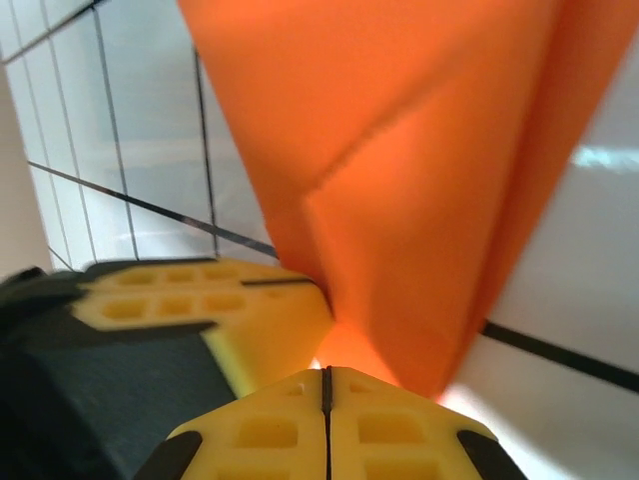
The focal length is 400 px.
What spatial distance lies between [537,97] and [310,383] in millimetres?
68

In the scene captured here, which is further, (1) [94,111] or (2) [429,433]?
(1) [94,111]

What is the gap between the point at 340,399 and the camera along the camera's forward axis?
73mm

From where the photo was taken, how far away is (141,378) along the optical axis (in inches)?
3.31

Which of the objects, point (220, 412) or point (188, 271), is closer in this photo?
point (220, 412)

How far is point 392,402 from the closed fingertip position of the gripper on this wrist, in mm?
25

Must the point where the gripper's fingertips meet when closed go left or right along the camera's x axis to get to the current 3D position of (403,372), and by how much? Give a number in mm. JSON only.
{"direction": "right", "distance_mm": 20}

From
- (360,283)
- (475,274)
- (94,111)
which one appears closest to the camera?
(475,274)

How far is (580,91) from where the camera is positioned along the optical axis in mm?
62

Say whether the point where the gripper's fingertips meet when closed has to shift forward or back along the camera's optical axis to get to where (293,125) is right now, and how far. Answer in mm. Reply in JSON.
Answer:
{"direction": "forward", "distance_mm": 18}

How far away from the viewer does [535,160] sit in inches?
2.72

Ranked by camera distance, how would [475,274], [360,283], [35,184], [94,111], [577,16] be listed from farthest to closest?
1. [35,184]
2. [94,111]
3. [360,283]
4. [475,274]
5. [577,16]

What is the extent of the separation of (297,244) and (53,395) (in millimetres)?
71

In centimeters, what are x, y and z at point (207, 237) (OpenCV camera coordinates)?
(-4.8, -0.3, 16.8)

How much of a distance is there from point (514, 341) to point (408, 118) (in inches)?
2.03

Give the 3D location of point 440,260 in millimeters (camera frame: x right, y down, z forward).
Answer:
(27, 4, 87)

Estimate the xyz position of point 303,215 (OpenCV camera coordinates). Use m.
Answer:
(-0.005, -0.008, 0.116)

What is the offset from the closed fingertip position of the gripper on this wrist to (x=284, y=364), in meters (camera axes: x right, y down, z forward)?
(-0.011, -0.004, 0.008)

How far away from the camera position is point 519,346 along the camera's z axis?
8.0 cm

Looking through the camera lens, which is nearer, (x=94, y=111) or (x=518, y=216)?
(x=518, y=216)

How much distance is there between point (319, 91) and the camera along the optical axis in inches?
3.99

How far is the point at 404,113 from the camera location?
0.08 meters

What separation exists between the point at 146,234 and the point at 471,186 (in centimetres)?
19.1

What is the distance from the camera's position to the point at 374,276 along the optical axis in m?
0.10

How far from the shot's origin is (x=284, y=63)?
0.353ft
